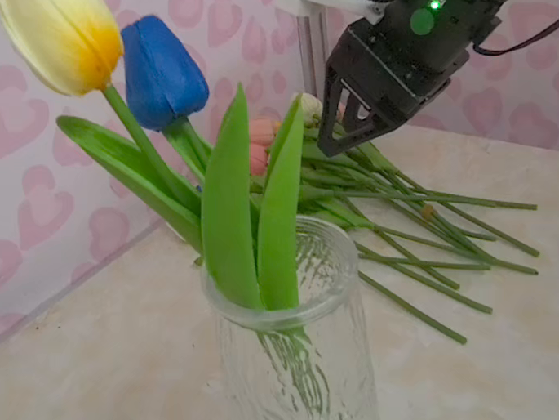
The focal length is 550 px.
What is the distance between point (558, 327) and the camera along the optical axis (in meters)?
0.44

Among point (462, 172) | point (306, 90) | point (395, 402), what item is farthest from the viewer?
point (306, 90)

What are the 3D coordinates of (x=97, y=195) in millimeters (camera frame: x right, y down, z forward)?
(-208, -15, 611)

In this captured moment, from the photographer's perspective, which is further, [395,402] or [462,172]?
[462,172]

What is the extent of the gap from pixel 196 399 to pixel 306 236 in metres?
0.23

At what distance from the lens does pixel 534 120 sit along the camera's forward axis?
2.353 ft

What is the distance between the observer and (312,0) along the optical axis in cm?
39.1

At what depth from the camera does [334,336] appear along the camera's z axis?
0.742 feet

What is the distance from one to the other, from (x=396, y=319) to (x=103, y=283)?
304mm

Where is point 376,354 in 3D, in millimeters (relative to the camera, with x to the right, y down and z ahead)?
(76, 108, 446)

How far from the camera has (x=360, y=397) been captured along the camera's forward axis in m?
0.25

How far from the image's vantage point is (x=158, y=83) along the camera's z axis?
0.20 m

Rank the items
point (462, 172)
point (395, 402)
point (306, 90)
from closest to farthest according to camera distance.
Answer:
point (395, 402) → point (462, 172) → point (306, 90)

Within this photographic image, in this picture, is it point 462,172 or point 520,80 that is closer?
point 462,172

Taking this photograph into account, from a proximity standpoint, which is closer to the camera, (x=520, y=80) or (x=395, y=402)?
(x=395, y=402)

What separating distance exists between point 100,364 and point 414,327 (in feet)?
0.90

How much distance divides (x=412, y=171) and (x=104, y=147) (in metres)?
0.51

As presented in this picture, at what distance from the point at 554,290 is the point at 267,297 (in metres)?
0.33

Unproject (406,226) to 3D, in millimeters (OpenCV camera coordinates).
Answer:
(129, 16, 575)

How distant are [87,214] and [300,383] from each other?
1.457ft

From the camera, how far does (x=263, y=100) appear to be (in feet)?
2.63

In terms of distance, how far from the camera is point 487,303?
47.3cm

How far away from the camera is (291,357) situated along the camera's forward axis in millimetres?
224
